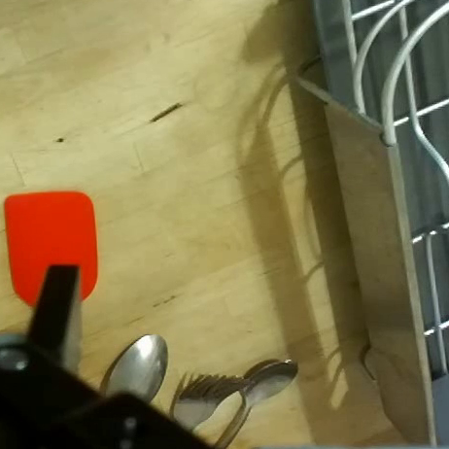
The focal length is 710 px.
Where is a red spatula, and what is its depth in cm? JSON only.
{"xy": [52, 237], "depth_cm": 45.2}
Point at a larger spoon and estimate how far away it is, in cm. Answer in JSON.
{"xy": [139, 364], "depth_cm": 51.6}
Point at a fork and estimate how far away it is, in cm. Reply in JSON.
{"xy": [199, 403], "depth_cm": 55.2}
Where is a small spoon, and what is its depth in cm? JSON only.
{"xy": [269, 380], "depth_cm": 54.2}
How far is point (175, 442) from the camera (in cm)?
8.9
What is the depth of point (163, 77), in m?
0.424
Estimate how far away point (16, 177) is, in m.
0.431
